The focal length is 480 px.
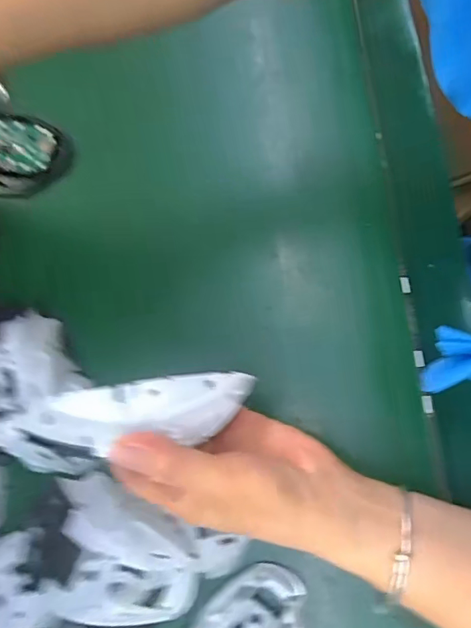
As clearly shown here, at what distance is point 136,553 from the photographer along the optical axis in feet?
0.98

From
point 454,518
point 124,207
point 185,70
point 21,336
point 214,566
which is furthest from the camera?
point 124,207

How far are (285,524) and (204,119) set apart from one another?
36.9cm

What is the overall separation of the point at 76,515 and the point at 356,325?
298 mm

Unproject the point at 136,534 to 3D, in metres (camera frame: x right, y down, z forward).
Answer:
(-0.052, 0.130, 0.303)

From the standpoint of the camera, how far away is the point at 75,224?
48.6 cm

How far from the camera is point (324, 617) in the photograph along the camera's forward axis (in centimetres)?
31.6

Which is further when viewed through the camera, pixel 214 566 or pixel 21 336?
pixel 21 336

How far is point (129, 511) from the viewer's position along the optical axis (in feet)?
1.02

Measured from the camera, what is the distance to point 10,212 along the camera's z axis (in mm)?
464

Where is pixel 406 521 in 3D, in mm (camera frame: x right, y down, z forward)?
(99, 117, 255)

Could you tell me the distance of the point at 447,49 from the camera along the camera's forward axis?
21.3 cm

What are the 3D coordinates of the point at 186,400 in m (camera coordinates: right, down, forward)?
(-0.019, 0.043, 0.249)

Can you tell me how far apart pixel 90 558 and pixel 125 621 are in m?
0.04

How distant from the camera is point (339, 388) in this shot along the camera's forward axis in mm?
468

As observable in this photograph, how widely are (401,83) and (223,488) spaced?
0.38 metres

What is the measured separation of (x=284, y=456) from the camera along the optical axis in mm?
270

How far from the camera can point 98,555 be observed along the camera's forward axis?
0.30 m

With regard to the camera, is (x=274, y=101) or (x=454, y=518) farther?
(x=274, y=101)

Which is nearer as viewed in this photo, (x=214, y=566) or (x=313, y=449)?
(x=313, y=449)

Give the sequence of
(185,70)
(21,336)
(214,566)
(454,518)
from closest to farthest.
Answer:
(454,518)
(214,566)
(21,336)
(185,70)

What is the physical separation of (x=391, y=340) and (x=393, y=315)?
26mm

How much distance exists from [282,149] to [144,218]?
0.15 metres
